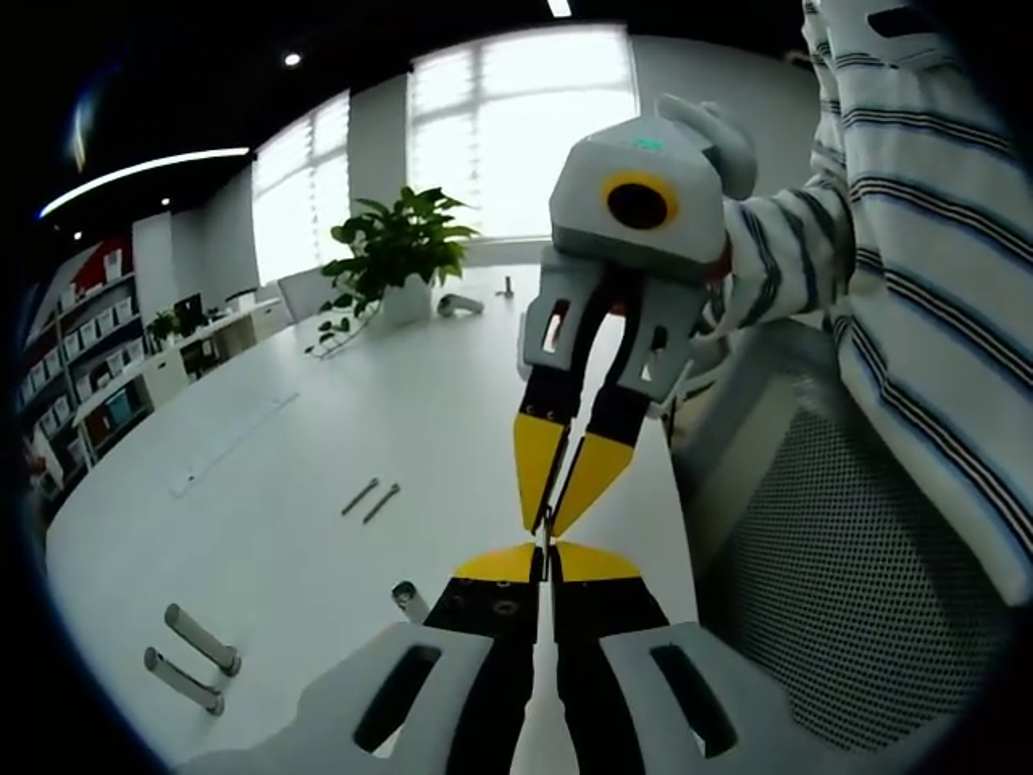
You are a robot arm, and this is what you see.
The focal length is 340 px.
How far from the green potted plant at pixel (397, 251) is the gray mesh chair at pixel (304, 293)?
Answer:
71.0 centimetres
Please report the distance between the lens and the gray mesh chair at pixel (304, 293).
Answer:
109.4 centimetres
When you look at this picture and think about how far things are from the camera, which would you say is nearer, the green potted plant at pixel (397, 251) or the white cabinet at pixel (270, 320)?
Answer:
The green potted plant
